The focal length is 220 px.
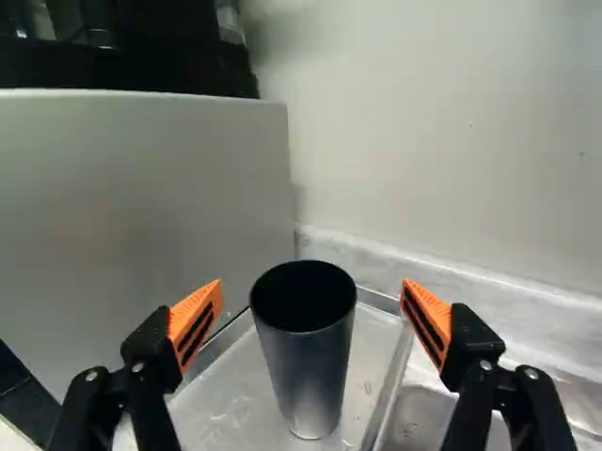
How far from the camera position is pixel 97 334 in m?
0.194

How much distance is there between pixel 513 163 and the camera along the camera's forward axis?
276mm

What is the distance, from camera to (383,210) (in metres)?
0.388

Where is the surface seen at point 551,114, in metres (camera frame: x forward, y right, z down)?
(0.242, 0.270, -0.134)

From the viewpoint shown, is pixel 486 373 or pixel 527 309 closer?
pixel 486 373

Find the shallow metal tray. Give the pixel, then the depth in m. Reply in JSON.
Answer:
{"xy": [388, 398], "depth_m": 0.262}

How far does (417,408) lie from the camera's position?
267 mm

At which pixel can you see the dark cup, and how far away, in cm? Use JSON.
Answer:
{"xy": [306, 348], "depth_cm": 15.4}

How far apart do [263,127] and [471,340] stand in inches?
12.22

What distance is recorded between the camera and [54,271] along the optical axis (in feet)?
0.526

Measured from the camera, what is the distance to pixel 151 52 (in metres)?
0.205

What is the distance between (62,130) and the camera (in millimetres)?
148

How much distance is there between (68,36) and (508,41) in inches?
16.91

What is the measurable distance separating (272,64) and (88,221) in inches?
14.92

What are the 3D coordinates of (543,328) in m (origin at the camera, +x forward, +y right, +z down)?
(0.298, 0.319, 0.129)

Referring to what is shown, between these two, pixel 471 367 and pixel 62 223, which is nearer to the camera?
pixel 471 367

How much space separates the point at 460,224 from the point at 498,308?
0.436ft

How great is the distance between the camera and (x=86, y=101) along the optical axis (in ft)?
0.509
